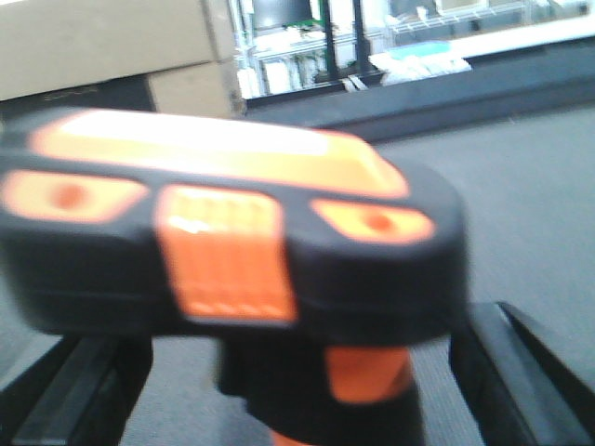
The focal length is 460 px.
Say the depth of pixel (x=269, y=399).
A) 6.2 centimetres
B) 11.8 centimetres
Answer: B)
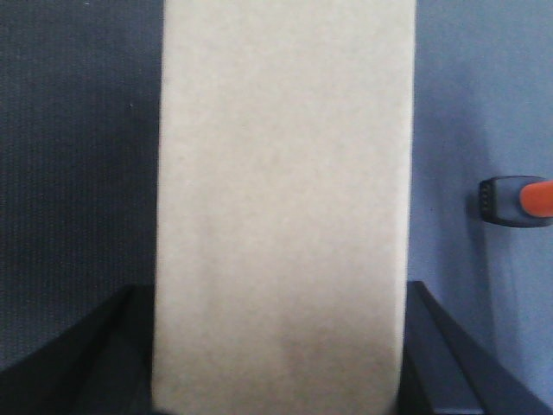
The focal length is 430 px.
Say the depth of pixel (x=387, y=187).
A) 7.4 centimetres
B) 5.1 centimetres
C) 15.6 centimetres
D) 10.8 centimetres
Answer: A)
